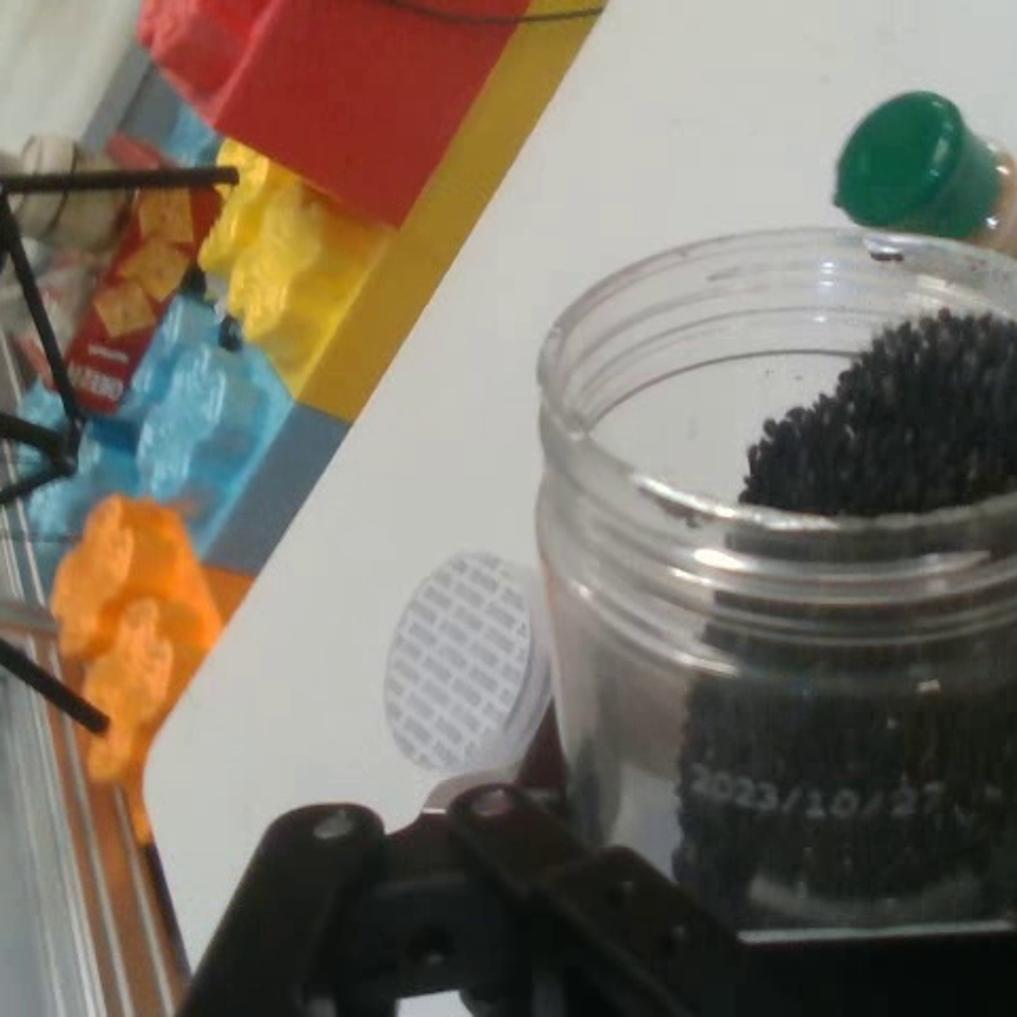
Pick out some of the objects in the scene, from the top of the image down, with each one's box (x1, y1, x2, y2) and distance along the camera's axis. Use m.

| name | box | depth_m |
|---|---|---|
| red plastic block | [138, 0, 528, 225] | 0.842 |
| orange plastic block | [199, 142, 392, 394] | 0.931 |
| red cracker box | [66, 189, 220, 413] | 1.048 |
| white round lid | [383, 553, 551, 773] | 0.358 |

